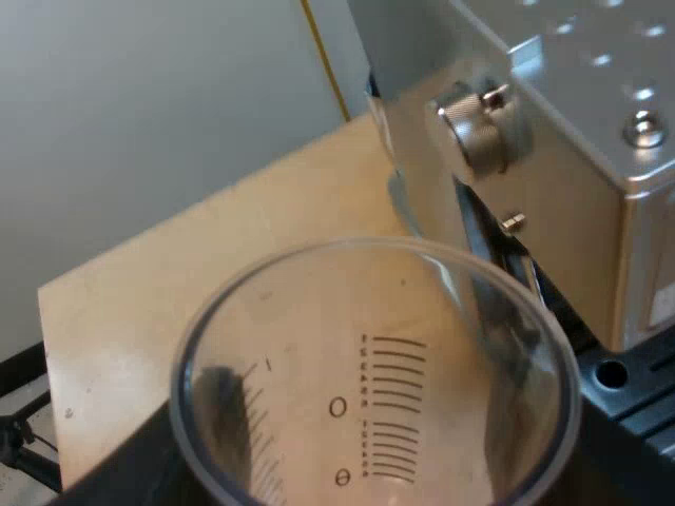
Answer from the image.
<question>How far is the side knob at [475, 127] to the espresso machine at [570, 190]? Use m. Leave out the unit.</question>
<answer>0.054</answer>
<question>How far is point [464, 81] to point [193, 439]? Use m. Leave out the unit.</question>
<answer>0.191</answer>
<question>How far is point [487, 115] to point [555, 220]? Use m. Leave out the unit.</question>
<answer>0.045</answer>
